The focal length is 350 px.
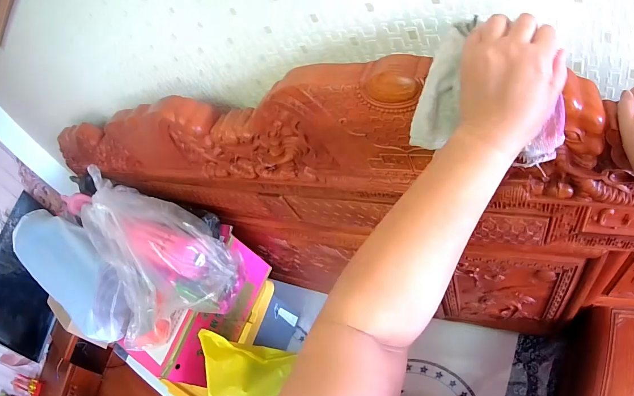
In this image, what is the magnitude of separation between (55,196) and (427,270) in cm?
256.6

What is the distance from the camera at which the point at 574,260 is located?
425mm

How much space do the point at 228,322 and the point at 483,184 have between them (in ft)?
2.449

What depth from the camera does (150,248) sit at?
721mm

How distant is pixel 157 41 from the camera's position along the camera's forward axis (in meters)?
0.533

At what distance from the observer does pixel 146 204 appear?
745 millimetres

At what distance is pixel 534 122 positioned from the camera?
0.717 feet

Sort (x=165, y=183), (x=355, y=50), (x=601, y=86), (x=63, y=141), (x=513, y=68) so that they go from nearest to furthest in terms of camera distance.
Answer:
(x=513, y=68) → (x=601, y=86) → (x=355, y=50) → (x=165, y=183) → (x=63, y=141)

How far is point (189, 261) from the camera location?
26.46 inches

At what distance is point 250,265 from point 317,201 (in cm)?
36.5

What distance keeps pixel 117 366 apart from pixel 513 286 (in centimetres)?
214.6

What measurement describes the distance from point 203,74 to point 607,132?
1.980 ft

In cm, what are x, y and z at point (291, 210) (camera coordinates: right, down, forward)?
(-4.7, 2.2, 64.3)

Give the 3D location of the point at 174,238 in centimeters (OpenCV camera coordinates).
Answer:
(-30.0, 8.4, 69.0)

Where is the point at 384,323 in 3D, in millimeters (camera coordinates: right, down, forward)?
(50, 94, 245)

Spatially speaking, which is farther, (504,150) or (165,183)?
(165,183)

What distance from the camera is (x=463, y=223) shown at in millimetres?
242

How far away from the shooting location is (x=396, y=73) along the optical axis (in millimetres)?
321

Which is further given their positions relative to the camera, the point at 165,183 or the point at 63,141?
the point at 63,141

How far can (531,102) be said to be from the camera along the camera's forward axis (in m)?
0.207

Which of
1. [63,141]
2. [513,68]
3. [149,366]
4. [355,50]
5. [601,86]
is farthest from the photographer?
[63,141]

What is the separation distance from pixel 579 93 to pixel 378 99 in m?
0.199
